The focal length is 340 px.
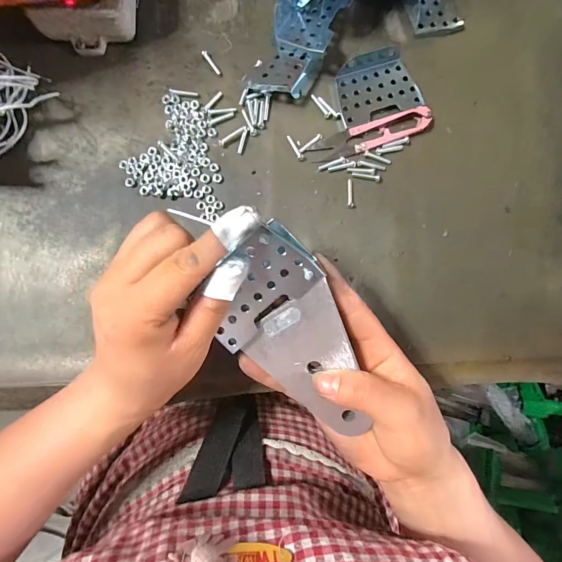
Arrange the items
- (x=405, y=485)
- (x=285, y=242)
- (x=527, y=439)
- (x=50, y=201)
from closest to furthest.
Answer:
(x=285, y=242), (x=405, y=485), (x=50, y=201), (x=527, y=439)

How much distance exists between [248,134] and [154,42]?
0.362 ft

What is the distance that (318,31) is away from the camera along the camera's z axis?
26.8 cm

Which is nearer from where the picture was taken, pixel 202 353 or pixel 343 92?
pixel 202 353

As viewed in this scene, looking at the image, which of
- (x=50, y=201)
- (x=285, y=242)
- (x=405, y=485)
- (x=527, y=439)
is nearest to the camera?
(x=285, y=242)

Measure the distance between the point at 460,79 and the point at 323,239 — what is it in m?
0.19

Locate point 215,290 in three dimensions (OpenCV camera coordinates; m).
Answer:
(-0.032, 0.005, 0.167)

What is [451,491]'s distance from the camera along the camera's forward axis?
0.22m

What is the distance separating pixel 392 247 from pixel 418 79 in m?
0.15

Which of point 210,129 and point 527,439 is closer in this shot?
point 210,129

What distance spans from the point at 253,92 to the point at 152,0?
114mm

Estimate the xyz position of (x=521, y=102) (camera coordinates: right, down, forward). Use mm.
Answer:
(207, -154, 290)

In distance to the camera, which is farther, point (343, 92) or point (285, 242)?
point (343, 92)

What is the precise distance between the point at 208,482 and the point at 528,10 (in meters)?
0.48

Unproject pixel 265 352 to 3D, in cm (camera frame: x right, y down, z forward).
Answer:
(-1.0, 4.4, 20.4)

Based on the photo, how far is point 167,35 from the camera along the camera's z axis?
278 mm

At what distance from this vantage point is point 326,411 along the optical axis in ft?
0.68

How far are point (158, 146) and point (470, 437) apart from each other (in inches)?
35.16

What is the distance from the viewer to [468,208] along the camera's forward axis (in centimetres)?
28.2

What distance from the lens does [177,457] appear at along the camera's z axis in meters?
0.28

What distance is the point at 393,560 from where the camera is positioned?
185 mm

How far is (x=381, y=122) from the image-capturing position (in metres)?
0.28

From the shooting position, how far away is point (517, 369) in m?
0.28
